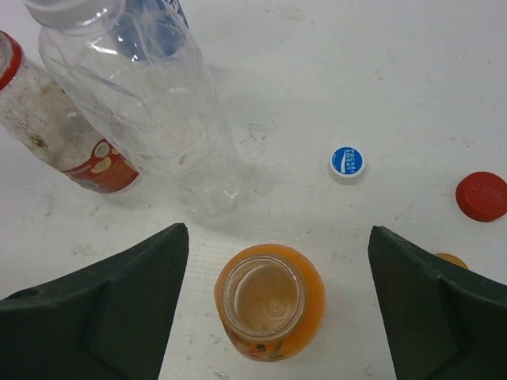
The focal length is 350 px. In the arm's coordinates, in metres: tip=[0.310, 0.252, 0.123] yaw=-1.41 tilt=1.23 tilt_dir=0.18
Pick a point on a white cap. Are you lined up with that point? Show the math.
White cap: pixel (71, 15)
Going straight down, the gripper lands at: (280, 242)
Offset right in the image ≈ -0.066 m
Offset up in the image ≈ 0.058 m
Image right, in the arm's axes = (cos(yaw), sin(yaw)) = (cos(-1.41), sin(-1.41)) = (0.160, -0.987)
Image up, in the arm's axes = (-sin(yaw), cos(yaw)) = (0.987, 0.160)
Move = offset right * image right + offset up * image up = -0.066 * (0.160, -0.987) + 0.058 * (0.987, 0.160) = (0.047, 0.074) m
Goal = tip + move = (0.310, 0.252) + (0.047, 0.074) = (0.357, 0.326) m
Length of the move = sqrt(0.047^2 + 0.074^2) = 0.088 m
Lined up (within 0.02 m)? 0.088 >= 0.02, so no
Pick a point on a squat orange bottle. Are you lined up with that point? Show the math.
Squat orange bottle: pixel (269, 288)
Going straight down, the gripper lands at: (280, 242)
Offset right in the image ≈ -0.005 m
Offset up in the image ≈ -0.023 m
Image right, in the arm's axes = (cos(yaw), sin(yaw)) = (cos(-1.41), sin(-1.41)) = (0.160, -0.987)
Image up, in the arm's axes = (-sin(yaw), cos(yaw)) = (0.987, 0.160)
Move = offset right * image right + offset up * image up = -0.005 * (0.160, -0.987) + (-0.023) * (0.987, 0.160) = (-0.024, 0.001) m
Goal = tip + move = (0.310, 0.252) + (-0.024, 0.001) = (0.286, 0.253) m
Length of the move = sqrt((-0.024)^2 + 0.001^2) = 0.024 m
Lined up (within 0.02 m)? 0.024 >= 0.02, so no
